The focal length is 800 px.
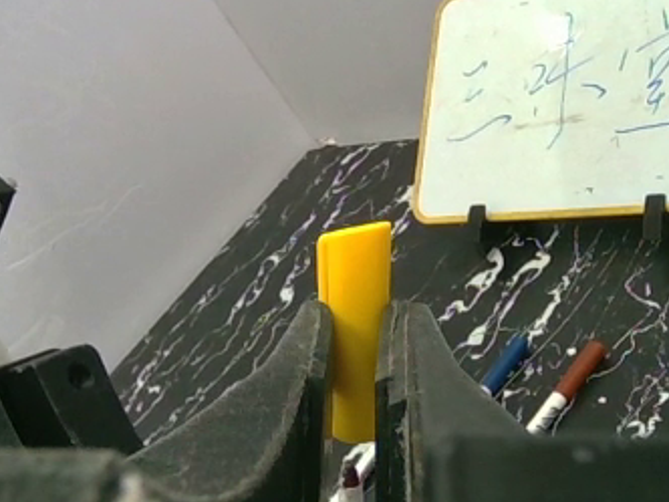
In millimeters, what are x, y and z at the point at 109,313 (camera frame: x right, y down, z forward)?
(-236, 66, 868)

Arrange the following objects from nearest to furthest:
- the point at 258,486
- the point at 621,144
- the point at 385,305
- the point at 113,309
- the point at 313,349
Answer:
the point at 258,486 < the point at 313,349 < the point at 385,305 < the point at 621,144 < the point at 113,309

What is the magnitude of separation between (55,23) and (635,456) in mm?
876

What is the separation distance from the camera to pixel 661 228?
49.5 cm

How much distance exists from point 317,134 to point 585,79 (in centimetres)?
48.0

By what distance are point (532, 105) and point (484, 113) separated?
0.153 ft

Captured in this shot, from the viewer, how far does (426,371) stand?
0.340 feet

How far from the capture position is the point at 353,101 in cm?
91.6

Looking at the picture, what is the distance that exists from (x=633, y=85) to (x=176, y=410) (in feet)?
1.525

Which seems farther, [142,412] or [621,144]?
[142,412]

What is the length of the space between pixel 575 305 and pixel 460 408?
0.461 meters

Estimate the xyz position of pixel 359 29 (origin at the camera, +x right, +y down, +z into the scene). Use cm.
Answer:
(2.7, -23.3, 82.7)

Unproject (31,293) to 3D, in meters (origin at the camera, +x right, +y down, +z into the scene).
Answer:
(-0.299, 0.041, 0.818)

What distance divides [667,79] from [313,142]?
0.556m

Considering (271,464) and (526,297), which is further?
(526,297)

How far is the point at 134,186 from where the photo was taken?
882mm

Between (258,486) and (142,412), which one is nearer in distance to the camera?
(258,486)

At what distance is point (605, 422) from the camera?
0.443 metres

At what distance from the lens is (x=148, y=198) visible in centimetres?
89.2

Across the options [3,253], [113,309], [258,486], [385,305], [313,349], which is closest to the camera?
[258,486]

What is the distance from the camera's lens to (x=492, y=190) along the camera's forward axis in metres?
0.613

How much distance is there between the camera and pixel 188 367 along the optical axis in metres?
0.756

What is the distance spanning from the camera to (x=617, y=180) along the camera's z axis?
53.5 centimetres
